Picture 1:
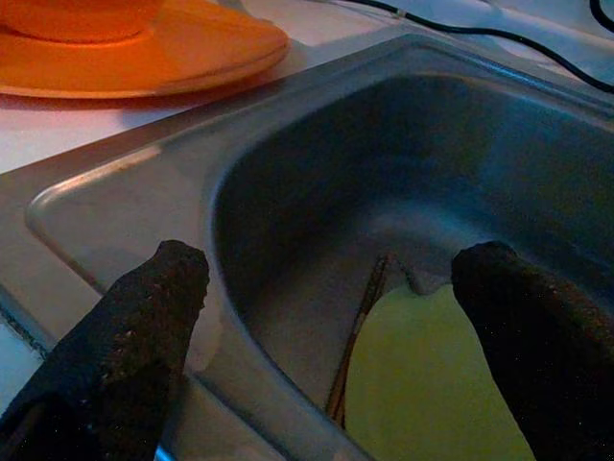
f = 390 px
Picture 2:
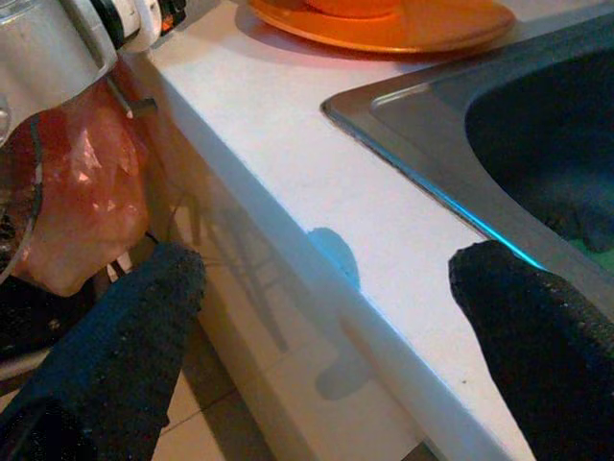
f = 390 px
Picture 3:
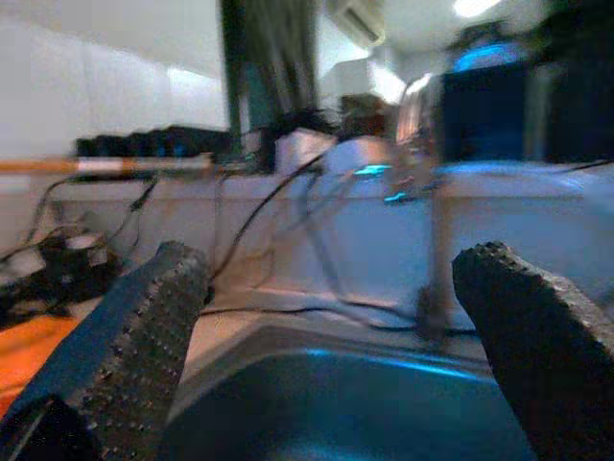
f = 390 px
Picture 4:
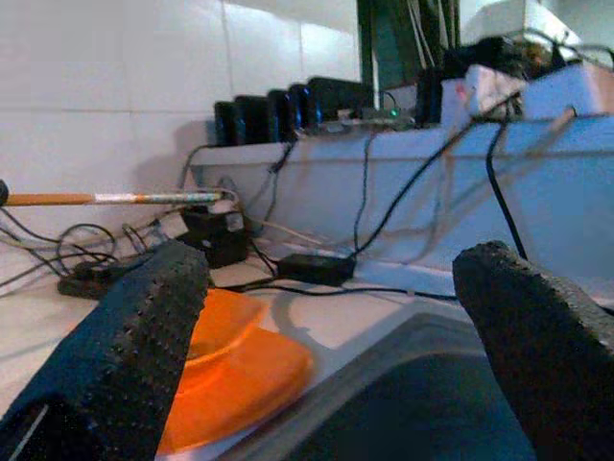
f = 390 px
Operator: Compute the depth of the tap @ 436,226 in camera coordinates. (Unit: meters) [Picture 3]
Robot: 0.487
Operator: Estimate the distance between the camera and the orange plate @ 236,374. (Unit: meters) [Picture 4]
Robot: 0.388
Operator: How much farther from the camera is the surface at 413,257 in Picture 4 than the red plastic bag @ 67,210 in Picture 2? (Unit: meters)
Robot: 0.134
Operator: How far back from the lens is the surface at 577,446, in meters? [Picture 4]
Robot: 0.065
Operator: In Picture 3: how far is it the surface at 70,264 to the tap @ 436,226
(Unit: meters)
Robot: 0.683
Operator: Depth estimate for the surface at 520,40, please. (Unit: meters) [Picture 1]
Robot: 0.380
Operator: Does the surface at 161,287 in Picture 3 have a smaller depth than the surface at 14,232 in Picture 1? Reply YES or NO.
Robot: YES
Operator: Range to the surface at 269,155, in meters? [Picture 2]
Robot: 0.213
